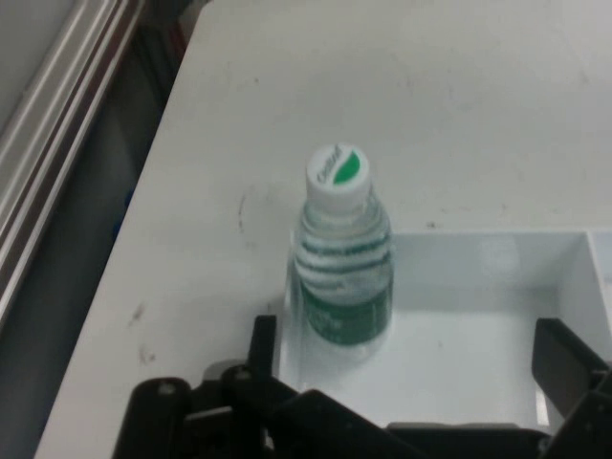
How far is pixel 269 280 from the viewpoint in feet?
1.542

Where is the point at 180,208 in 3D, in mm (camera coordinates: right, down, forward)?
(-114, -18, 520)

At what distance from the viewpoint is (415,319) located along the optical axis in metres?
0.435

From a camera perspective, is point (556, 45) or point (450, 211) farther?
point (556, 45)

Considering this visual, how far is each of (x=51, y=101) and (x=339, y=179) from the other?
526mm

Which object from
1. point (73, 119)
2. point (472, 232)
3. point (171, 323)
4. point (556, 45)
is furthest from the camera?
point (73, 119)

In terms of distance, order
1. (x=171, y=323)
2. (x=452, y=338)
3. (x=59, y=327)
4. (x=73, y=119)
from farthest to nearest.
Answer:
(x=59, y=327)
(x=73, y=119)
(x=171, y=323)
(x=452, y=338)

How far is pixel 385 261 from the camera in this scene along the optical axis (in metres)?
0.334

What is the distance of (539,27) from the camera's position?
610mm

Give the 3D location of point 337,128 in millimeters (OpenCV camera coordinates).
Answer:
(29, -97, 558)

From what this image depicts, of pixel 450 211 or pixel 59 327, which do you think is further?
pixel 59 327

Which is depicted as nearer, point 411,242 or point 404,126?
point 411,242

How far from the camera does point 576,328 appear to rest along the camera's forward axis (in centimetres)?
39.8

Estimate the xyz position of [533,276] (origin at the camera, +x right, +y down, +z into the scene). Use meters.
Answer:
(0.165, 0.035, 0.425)

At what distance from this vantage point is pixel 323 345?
0.425 metres

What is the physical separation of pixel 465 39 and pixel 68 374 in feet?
1.619

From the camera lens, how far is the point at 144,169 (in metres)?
0.550

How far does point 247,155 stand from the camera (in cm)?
55.0

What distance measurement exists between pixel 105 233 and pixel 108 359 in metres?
0.487

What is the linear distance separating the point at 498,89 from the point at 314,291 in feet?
1.091

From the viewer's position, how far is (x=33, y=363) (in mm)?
713

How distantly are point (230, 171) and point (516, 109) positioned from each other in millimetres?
275

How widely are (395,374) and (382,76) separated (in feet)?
1.039
